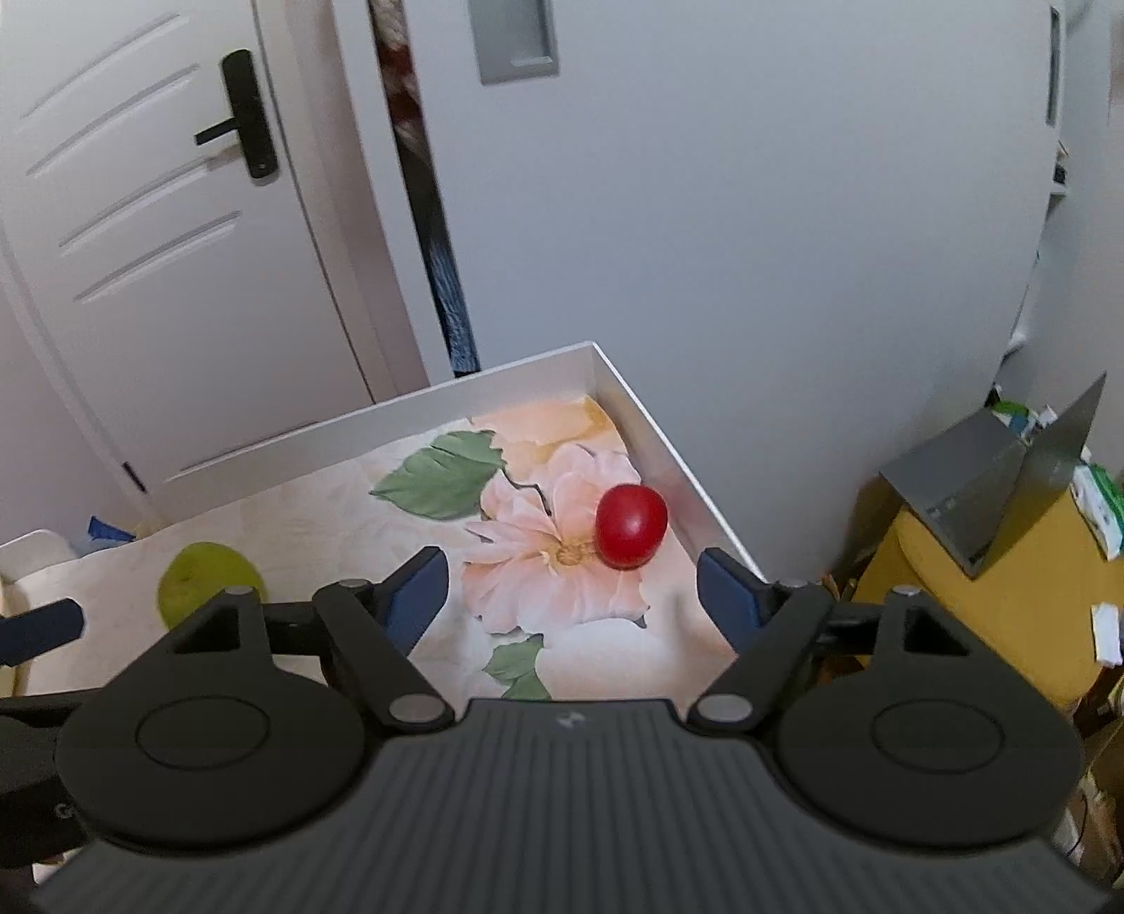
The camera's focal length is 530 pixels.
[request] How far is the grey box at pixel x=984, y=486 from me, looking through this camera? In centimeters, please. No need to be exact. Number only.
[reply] 57
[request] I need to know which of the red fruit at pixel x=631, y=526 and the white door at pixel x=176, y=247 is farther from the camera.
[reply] white door
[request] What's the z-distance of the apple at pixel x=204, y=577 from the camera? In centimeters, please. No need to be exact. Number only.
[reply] 17
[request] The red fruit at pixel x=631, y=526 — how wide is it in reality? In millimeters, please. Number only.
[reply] 30
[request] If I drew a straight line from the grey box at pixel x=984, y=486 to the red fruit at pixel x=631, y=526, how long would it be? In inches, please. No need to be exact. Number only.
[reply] 27
